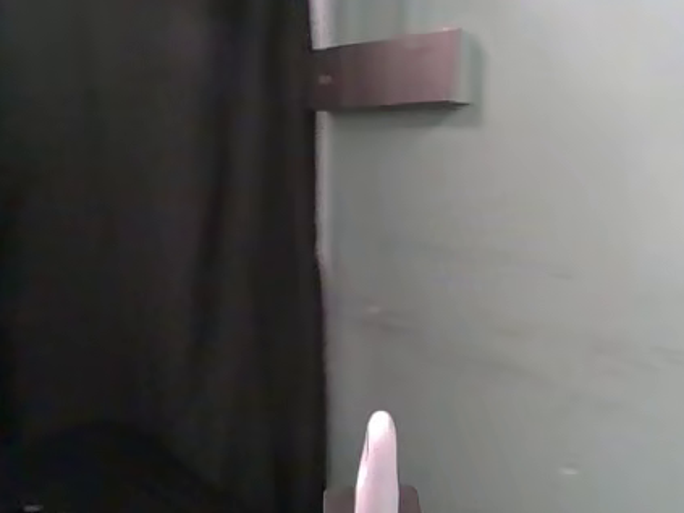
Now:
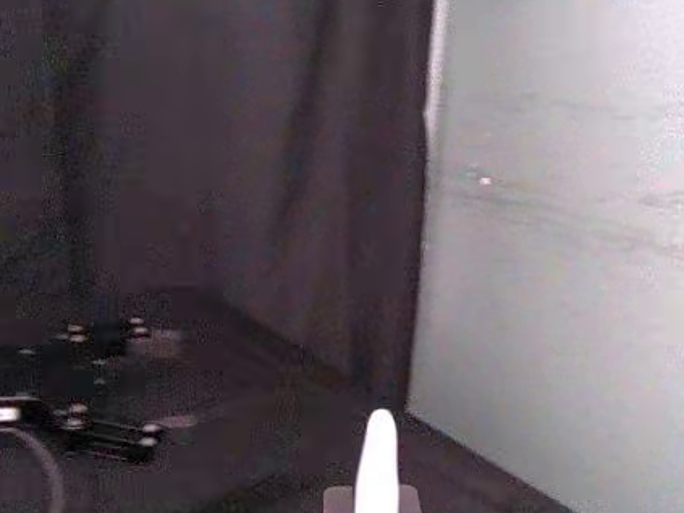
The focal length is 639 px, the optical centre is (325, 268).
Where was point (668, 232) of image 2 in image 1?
[520, 357]
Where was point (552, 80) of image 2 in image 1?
[417, 225]
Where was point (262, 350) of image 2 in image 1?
[174, 488]
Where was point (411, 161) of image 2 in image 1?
[309, 293]
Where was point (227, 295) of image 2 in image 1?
[149, 425]
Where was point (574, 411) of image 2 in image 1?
out of view
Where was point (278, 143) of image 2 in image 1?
[188, 286]
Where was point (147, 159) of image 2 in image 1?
[66, 312]
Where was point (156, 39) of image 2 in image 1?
[68, 209]
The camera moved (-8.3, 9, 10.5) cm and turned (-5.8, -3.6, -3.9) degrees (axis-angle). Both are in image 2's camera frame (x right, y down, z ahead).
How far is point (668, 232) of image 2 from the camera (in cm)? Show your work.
Match in image 1: (520, 357)
Lens distortion: small
Without the rotation = (520, 357) rotated by (5.8, 3.6, 3.9) degrees = (558, 307)
Parallax in x = 558 - 668 = -110 px
Pixels from centre = 558 - 325 = 233 px
Depth = (focal length * move right - pixels from centre * move ahead) / parallax = (639 * (-8.3) - 233 * 10.5) / (-110) = (-5303.7 - 2446.5) / (-110) = -7750.2 / (-110) = 70.5 cm
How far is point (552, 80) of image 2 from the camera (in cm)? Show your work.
Match in image 1: (417, 225)
Lens distortion: small
Without the rotation = (417, 225) rotated by (5.8, 3.6, 3.9) degrees = (465, 166)
Parallax in x = 465 - 552 = -87 px
Pixels from centre = 465 - 325 = 140 px
Depth = (focal length * move right - pixels from centre * move ahead) / parallax = (639 * (-8.3) - 140 * 10.5) / (-87) = (-5303.7 - 1470) / (-87) = -6773.7 / (-87) = 77.9 cm
